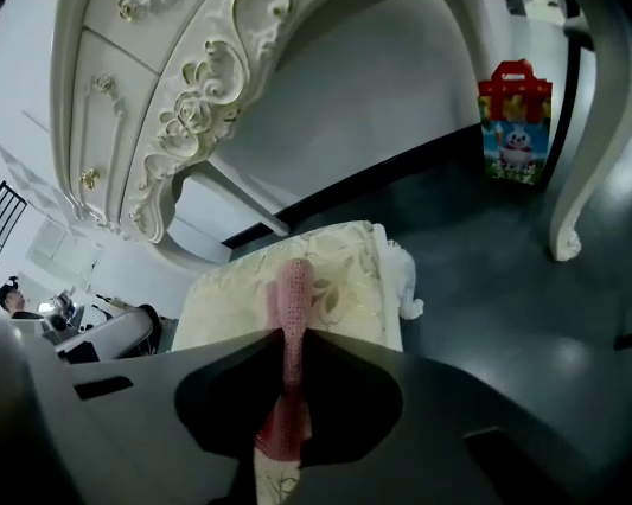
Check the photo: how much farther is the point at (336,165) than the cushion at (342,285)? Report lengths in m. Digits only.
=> 0.500
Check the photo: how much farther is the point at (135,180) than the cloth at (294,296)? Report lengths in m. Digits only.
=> 0.068
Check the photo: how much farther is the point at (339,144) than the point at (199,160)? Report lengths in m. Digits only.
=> 0.374
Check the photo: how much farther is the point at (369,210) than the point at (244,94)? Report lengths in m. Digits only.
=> 0.558
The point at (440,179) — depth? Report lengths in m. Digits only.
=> 0.525
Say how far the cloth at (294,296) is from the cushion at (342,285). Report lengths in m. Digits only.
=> 0.032
